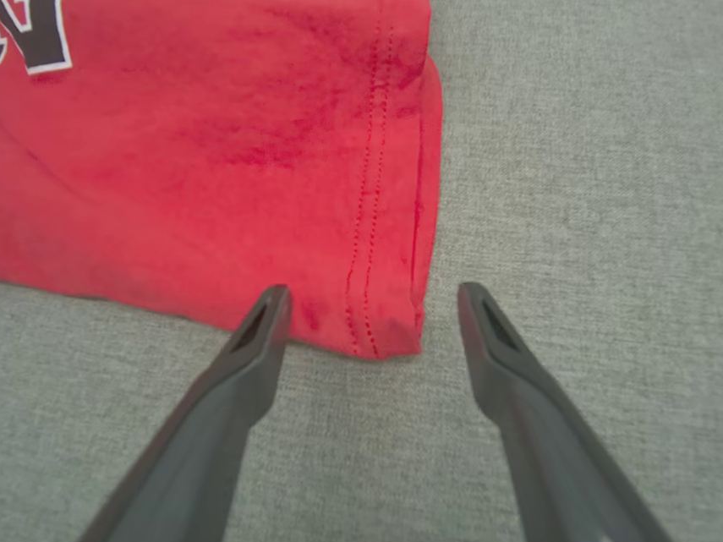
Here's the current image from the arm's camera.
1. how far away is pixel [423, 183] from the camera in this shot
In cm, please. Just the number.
13.7
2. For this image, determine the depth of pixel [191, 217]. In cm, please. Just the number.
13.7
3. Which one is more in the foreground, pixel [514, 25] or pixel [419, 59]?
pixel [419, 59]
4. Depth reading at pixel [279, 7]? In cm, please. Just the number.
13.7
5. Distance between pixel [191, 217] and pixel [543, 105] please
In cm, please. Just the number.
13.2
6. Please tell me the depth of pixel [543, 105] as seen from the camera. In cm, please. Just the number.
15.3
